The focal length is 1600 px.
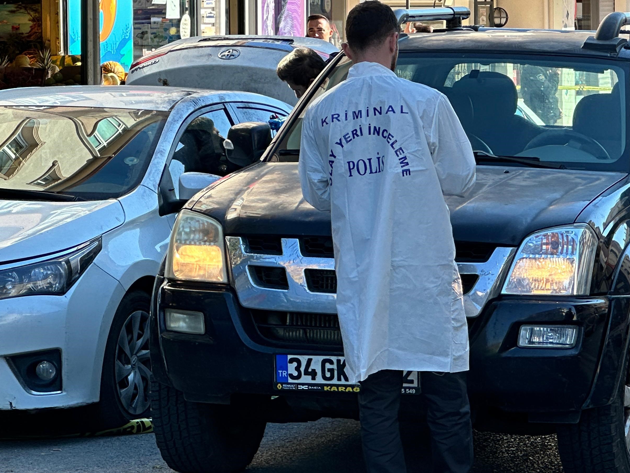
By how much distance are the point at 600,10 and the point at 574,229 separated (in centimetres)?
2929

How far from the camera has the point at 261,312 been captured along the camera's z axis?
5739mm

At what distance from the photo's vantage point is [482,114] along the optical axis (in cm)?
665

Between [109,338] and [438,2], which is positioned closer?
[109,338]

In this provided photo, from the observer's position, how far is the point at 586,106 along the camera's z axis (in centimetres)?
661

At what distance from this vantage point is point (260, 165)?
21.5 feet

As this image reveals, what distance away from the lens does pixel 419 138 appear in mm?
5348

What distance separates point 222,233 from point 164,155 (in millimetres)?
1745

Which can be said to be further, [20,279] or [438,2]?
[438,2]

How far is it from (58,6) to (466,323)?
37.7 ft

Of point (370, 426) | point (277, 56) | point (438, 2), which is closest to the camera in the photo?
point (370, 426)

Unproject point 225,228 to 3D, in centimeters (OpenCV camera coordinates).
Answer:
(-33, -3, 582)

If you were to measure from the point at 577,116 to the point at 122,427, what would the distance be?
2.39 m

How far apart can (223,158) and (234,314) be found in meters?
2.32

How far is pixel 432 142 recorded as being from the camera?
5.37 meters

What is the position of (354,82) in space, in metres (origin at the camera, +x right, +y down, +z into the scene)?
(0.14, -0.53, 5.46)

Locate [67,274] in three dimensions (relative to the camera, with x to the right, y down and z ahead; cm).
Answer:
(-103, 16, 667)

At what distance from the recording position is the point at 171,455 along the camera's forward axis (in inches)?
243

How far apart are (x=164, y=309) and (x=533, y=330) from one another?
1379 millimetres

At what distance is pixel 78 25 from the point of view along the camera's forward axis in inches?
650

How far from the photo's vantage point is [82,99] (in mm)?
8094

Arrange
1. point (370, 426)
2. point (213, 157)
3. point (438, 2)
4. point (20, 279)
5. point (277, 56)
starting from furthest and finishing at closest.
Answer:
point (438, 2) > point (277, 56) > point (213, 157) > point (20, 279) > point (370, 426)
